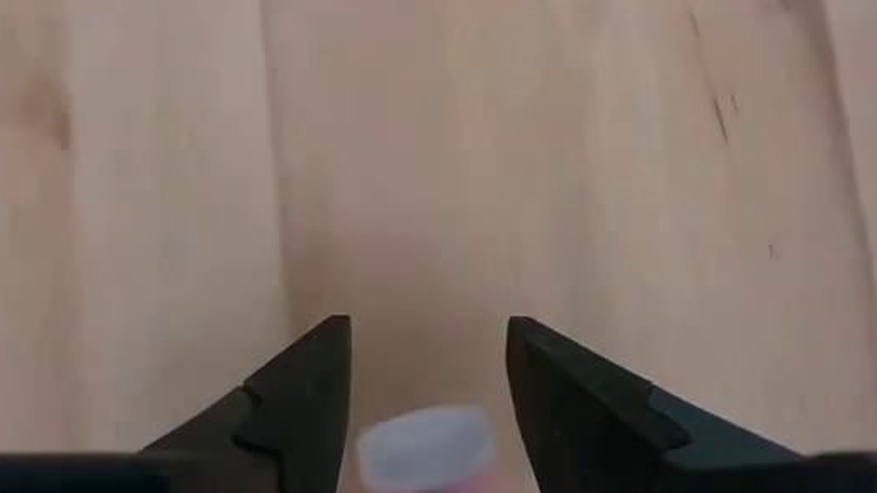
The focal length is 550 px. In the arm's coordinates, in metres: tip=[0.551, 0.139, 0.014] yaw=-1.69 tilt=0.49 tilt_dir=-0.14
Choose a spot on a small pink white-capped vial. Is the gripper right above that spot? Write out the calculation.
Small pink white-capped vial: at (427, 449)
Spot straight below the gripper: (433, 332)
Offset right in the image ≈ -0.002 m
Offset up in the image ≈ -0.024 m
Image right, in the arm's axes = (cos(yaw), sin(yaw)) = (cos(-1.69), sin(-1.69)) = (-0.119, -0.993)
Image up, in the arm's axes = (-sin(yaw), cos(yaw)) = (0.993, -0.119)
Move = offset right * image right + offset up * image up = -0.002 * (-0.119, -0.993) + (-0.024) * (0.993, -0.119) = (-0.024, 0.005) m
Target = tip + move = (0.551, 0.139) + (-0.024, 0.005) = (0.527, 0.144) m
Distance to move = sqrt((-0.024)^2 + 0.005^2) = 0.025 m
Lined up (within 0.02 m)? 0.025 >= 0.02, so no
